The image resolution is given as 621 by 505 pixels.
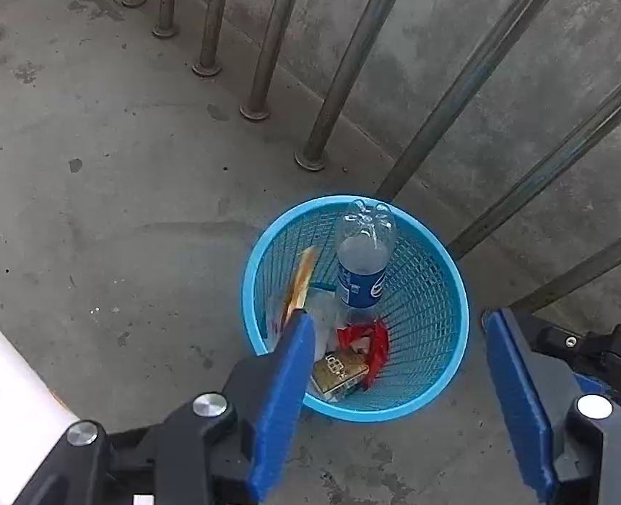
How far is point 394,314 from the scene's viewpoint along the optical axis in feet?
1.93

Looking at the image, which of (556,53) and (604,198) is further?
(604,198)

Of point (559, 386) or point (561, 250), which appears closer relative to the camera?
point (559, 386)

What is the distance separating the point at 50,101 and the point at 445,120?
27.34 inches

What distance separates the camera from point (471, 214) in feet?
2.44

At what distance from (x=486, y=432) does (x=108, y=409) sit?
0.57 metres

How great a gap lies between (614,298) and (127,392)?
81.6cm

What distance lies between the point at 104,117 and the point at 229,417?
766 mm

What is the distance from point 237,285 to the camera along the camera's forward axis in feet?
2.15

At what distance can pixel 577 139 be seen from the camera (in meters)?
0.44

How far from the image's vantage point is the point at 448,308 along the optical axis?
488 mm

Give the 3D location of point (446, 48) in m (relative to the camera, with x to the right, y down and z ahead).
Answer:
(0.185, -0.288, 0.558)

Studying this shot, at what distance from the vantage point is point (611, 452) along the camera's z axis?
0.06m

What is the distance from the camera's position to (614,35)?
38.7 cm

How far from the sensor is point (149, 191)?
678 millimetres

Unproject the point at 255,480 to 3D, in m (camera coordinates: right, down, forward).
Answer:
(-0.011, 0.040, 0.070)

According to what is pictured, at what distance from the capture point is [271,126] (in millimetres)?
785

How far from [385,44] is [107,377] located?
629mm

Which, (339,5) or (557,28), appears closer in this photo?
(557,28)

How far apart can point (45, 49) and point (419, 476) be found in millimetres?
1034

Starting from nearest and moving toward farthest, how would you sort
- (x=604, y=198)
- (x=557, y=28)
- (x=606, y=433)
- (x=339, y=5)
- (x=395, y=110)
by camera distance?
(x=606, y=433) → (x=557, y=28) → (x=604, y=198) → (x=339, y=5) → (x=395, y=110)

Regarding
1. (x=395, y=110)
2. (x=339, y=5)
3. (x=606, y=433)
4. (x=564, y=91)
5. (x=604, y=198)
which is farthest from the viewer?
(x=395, y=110)

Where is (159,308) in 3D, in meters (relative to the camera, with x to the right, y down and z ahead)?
(-0.218, 0.081, 0.612)
